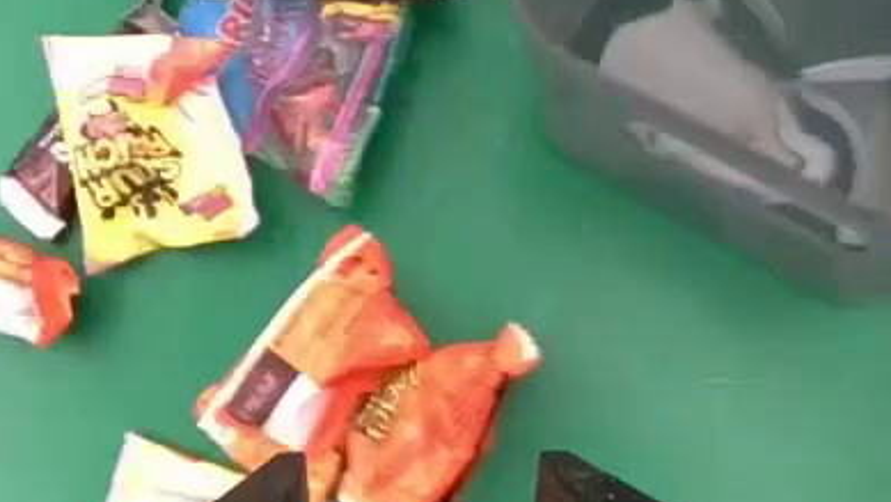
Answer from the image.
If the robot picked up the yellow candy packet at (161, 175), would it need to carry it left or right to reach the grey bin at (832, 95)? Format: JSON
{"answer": "right"}
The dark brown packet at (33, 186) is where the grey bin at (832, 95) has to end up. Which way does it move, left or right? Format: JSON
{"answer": "left"}
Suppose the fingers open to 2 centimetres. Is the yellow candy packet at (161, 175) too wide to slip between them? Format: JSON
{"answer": true}
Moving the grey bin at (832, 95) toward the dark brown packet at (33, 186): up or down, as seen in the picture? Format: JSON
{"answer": "down"}
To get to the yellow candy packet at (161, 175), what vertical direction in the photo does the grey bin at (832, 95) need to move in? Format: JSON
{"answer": "down"}
